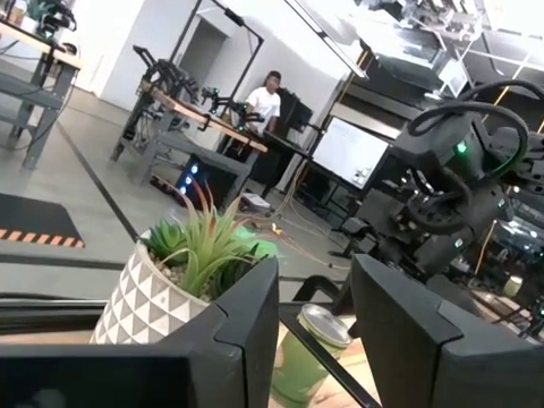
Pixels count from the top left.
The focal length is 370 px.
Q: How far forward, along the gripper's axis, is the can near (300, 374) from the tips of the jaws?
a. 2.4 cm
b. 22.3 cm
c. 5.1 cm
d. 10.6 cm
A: b
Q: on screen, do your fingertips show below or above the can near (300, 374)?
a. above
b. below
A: a
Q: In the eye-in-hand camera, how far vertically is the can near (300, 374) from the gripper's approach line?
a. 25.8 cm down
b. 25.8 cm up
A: a
